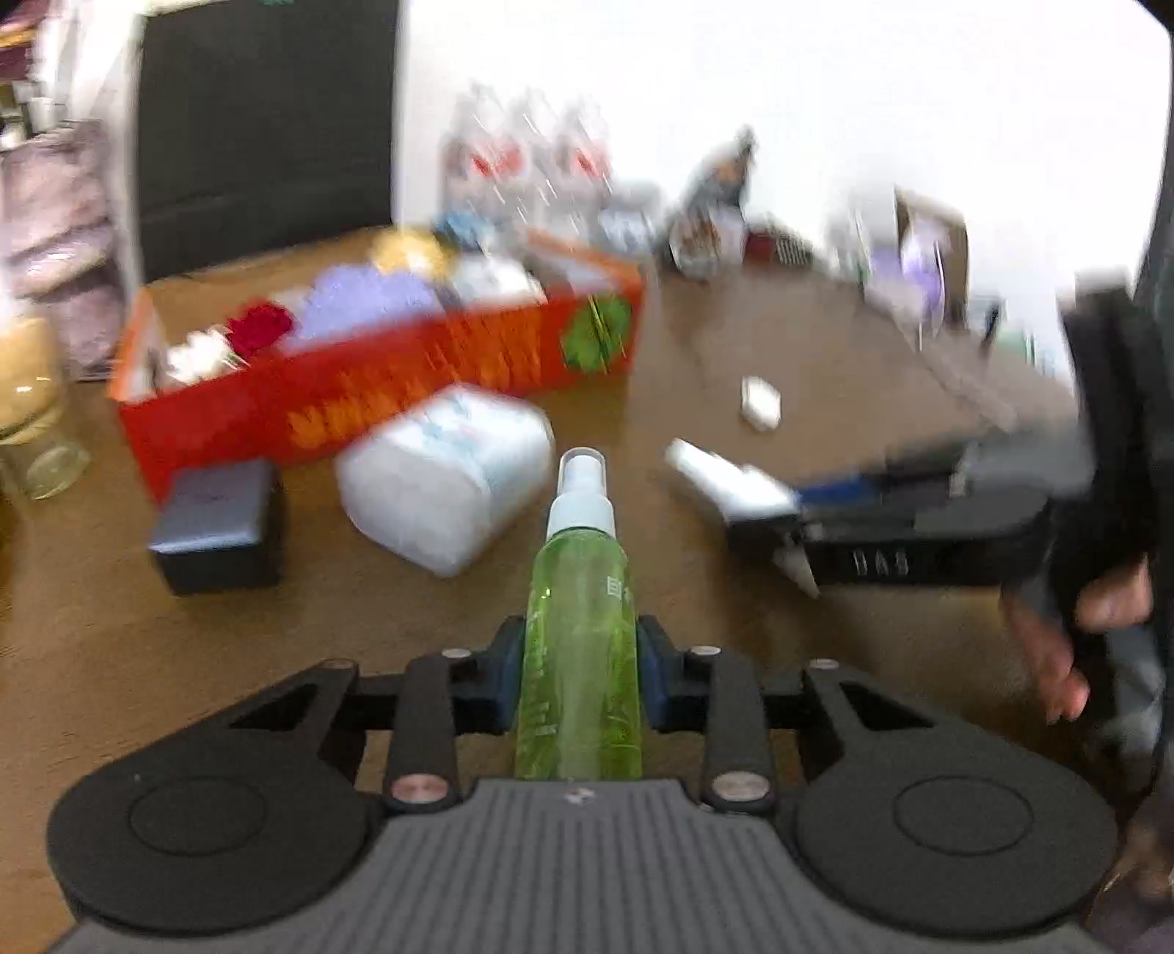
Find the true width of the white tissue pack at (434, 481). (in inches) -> 3.5 in.
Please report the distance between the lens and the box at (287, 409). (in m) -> 0.242 m.
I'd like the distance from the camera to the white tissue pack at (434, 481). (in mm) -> 206 mm.
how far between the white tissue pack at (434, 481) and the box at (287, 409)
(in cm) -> 10.4 cm.
